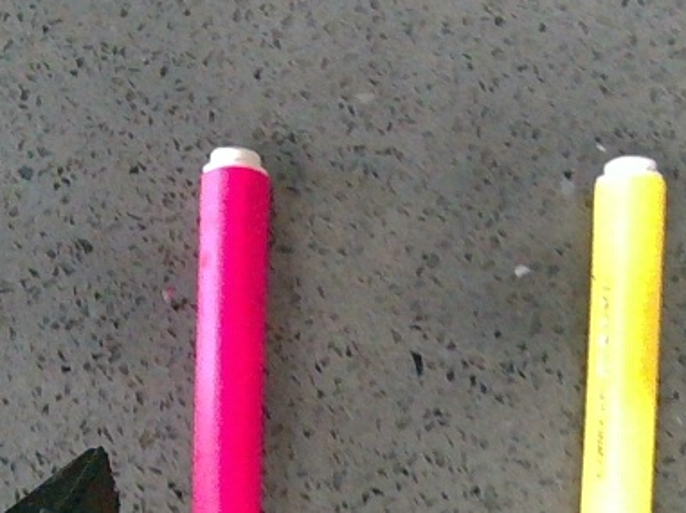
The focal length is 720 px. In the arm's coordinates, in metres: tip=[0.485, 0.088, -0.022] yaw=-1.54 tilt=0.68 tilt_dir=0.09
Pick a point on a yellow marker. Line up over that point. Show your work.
Yellow marker: pixel (631, 188)
Spot straight below the gripper: (383, 453)
Gap right in the image ≈ 0.054 m
Gap up in the image ≈ 0.059 m
Image right, in the arm's axes = (cos(yaw), sin(yaw)) = (cos(-1.54), sin(-1.54)) = (0.031, -1.000)
Image up, in the arm's axes = (-sin(yaw), cos(yaw)) = (1.000, 0.031)
Move = gap right * image right + gap up * image up = 0.054 * (0.031, -1.000) + 0.059 * (1.000, 0.031) = (0.061, -0.052) m
New position = tip + move = (0.485, 0.088) + (0.061, -0.052) = (0.546, 0.036) m
Length of the move = sqrt(0.061^2 + (-0.052)^2) = 0.080 m
Lined up already (within 0.02 m)? 0.080 >= 0.02, so no
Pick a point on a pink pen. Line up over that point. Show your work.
Pink pen: pixel (234, 182)
Spot straight below the gripper: (383, 453)
Gap right in the image ≈ -0.033 m
Gap up in the image ≈ 0.060 m
Image right, in the arm's axes = (cos(yaw), sin(yaw)) = (cos(-1.54), sin(-1.54)) = (0.031, -1.000)
Image up, in the arm's axes = (-sin(yaw), cos(yaw)) = (1.000, 0.031)
Move = gap right * image right + gap up * image up = -0.033 * (0.031, -1.000) + 0.060 * (1.000, 0.031) = (0.059, 0.035) m
New position = tip + move = (0.485, 0.088) + (0.059, 0.035) = (0.544, 0.123) m
Length of the move = sqrt(0.059^2 + 0.035^2) = 0.069 m
Lined up already (within 0.02 m)? 0.069 >= 0.02, so no
